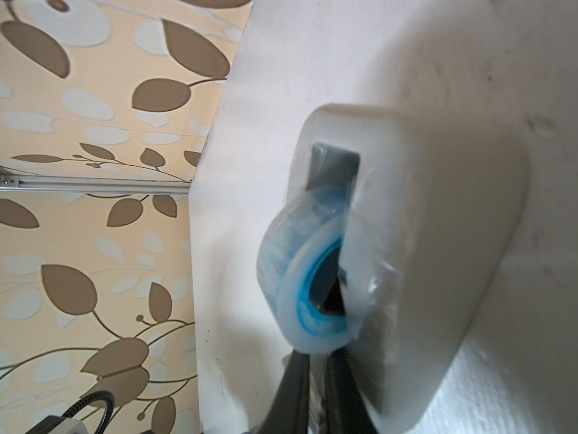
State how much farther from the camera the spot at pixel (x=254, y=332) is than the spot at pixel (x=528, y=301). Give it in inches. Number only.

8.5

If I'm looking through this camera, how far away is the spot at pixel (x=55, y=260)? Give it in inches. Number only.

27.8

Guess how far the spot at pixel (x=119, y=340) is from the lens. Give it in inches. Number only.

28.6

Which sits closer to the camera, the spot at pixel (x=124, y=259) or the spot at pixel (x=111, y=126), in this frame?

spot at pixel (x=111, y=126)

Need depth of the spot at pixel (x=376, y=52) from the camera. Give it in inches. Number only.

4.4

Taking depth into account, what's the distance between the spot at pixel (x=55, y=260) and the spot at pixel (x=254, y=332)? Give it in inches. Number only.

27.6

